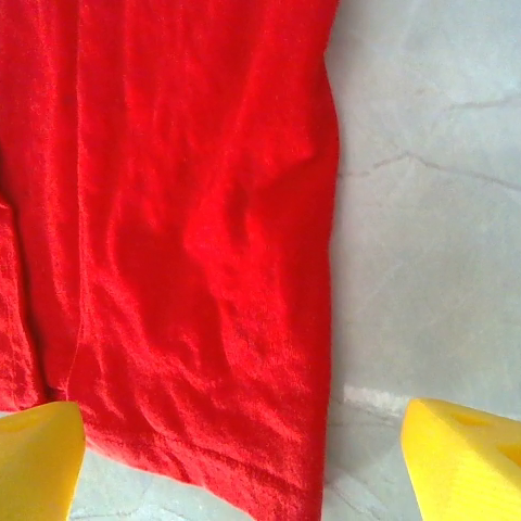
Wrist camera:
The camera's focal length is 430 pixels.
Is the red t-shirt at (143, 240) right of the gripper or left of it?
left
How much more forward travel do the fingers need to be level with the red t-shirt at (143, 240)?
3.4 in
